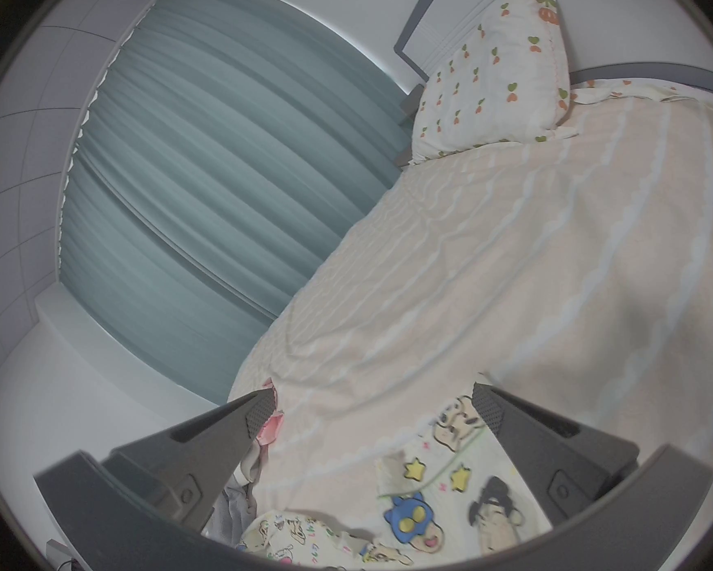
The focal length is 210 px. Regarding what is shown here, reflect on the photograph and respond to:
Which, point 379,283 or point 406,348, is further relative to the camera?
point 379,283

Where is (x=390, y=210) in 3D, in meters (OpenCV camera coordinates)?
(0.113, -0.255, 0.688)

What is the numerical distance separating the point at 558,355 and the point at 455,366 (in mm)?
92

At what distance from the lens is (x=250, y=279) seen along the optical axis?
53.37 inches

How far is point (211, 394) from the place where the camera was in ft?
6.188

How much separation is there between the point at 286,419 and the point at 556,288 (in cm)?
49.4

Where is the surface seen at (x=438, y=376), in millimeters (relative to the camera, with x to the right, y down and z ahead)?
(81, 91, 192)

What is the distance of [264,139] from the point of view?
99.5 cm

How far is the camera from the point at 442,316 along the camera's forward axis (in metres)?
0.238

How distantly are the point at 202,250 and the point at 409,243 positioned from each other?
4.621 feet

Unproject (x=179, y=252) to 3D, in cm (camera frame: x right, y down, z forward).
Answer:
(-122.6, -22.3, 120.8)

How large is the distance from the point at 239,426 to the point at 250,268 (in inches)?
56.23

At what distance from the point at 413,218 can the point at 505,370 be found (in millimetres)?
413

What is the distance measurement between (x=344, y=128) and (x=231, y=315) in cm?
147.6

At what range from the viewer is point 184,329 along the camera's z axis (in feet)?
4.889

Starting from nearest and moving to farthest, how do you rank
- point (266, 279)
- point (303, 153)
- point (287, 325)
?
point (287, 325), point (303, 153), point (266, 279)

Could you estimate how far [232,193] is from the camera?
1106 mm

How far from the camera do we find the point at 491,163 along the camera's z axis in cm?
32.8

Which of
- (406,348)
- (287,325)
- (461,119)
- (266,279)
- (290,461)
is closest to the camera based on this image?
(406,348)

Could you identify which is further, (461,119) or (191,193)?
(191,193)

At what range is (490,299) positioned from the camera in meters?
0.193

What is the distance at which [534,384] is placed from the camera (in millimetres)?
117

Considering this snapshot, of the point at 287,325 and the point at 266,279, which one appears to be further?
the point at 266,279
